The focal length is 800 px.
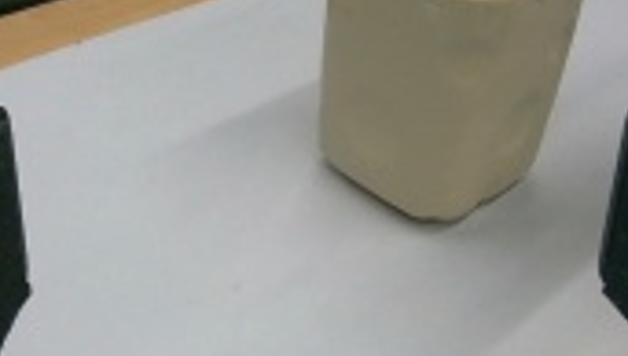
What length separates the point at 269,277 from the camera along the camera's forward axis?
317 millimetres

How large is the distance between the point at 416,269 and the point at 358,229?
0.03 meters

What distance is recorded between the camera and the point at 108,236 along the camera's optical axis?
0.33m

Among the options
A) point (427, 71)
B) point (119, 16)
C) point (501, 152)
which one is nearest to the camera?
point (427, 71)

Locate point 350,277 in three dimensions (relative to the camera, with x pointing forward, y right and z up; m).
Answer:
(0.319, 0.014, -0.040)

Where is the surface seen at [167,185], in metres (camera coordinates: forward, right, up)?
(0.363, -0.068, -0.003)

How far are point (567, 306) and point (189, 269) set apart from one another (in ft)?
0.48

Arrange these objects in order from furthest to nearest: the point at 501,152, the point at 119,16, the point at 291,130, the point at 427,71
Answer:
1. the point at 119,16
2. the point at 291,130
3. the point at 501,152
4. the point at 427,71

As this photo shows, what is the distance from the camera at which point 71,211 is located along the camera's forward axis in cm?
34.5

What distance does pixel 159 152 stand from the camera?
0.38 meters

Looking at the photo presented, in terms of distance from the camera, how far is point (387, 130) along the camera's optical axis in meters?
0.33

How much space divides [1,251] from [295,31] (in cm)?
41.1

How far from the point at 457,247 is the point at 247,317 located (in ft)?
0.31

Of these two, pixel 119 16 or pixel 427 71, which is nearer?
pixel 427 71

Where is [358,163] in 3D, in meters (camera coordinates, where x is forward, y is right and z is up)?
(0.349, 0.018, 0.006)

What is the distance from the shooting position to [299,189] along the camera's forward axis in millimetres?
365

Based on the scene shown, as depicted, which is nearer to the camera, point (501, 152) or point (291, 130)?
point (501, 152)

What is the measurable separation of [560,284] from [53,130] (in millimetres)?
249

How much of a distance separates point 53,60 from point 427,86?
0.25 metres

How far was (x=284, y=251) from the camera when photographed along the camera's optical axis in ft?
1.08

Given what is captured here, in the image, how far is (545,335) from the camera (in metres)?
0.30

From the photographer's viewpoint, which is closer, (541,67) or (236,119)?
(541,67)

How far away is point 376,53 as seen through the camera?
0.31m
